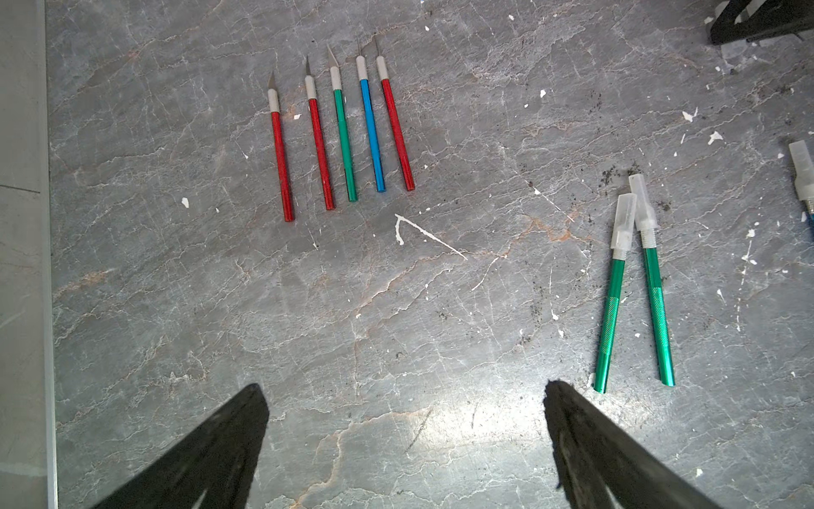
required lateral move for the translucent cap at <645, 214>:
Right.
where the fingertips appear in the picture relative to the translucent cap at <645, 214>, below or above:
Below.
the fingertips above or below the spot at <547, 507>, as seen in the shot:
Above.
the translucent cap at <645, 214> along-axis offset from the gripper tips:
0.14 m.
